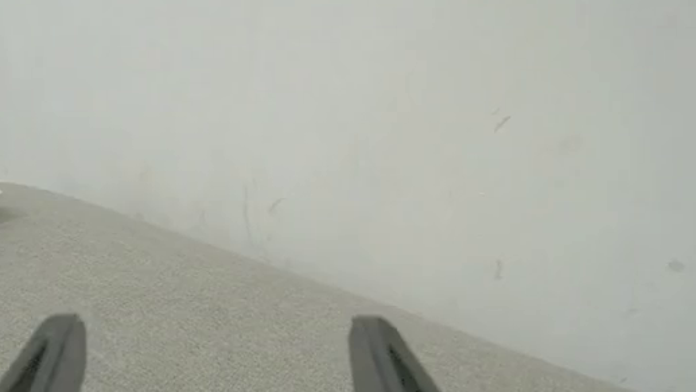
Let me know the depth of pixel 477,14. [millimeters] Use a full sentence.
Along the camera's viewing axis, pixel 477,14 is 571 mm out.
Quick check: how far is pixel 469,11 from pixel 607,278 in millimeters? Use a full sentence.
Between pixel 469,11 and pixel 607,278, the distance is 240 mm.
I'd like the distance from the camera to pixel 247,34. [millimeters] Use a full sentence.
The range from the camera to pixel 247,34 is 665 mm.
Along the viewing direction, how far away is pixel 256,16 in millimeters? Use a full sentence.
From where the picture was taken, pixel 256,16 is about 657 mm away.
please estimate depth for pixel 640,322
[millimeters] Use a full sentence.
The depth of pixel 640,322 is 572 mm.
